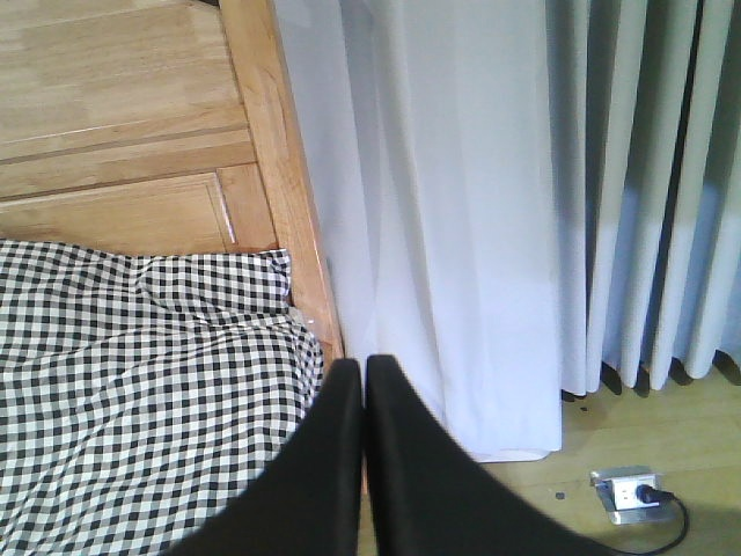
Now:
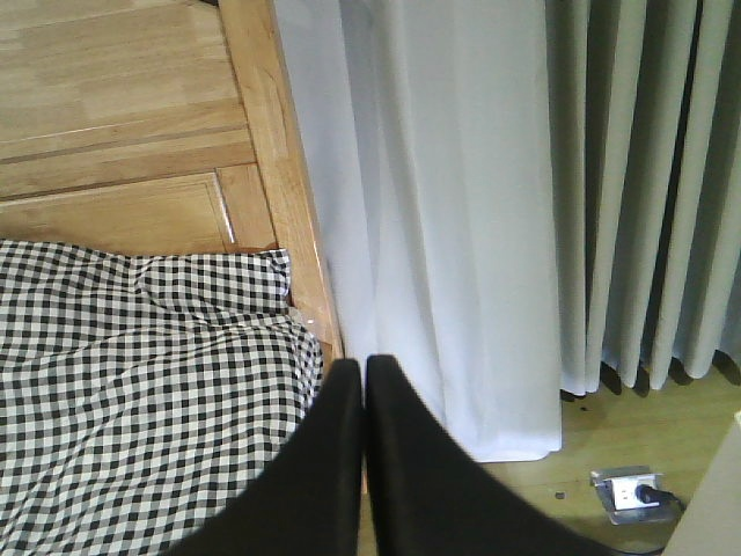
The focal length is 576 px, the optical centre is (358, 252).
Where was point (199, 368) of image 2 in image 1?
[200, 368]
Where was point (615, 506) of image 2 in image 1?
[615, 506]
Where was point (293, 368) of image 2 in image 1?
[293, 368]
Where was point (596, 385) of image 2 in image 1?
[597, 385]
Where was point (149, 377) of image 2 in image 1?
[150, 376]
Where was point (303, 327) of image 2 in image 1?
[304, 327]
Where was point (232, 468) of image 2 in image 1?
[232, 468]
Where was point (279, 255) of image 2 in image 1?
[280, 255]
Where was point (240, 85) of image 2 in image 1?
[240, 85]
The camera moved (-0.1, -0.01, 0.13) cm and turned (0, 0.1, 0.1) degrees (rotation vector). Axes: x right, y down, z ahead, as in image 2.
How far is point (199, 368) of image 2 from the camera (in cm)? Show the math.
Same point in image 1: (200, 368)
Lens distortion: small
With the camera's turn undone = (200, 368) rotated by (0, -0.1, -0.1) degrees = (199, 368)
Disparity in x = 199 − 199 = 0 px, too small to triangulate
Depth ≈ 74.3 cm
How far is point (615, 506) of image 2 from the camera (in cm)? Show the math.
Same point in image 1: (615, 506)
Lens distortion: small
With the camera's turn undone = (615, 506) rotated by (0, -0.1, -0.1) degrees = (614, 505)
Disparity in x = 614 − 615 = -1 px, too small to triangulate
Depth ≈ 109.9 cm
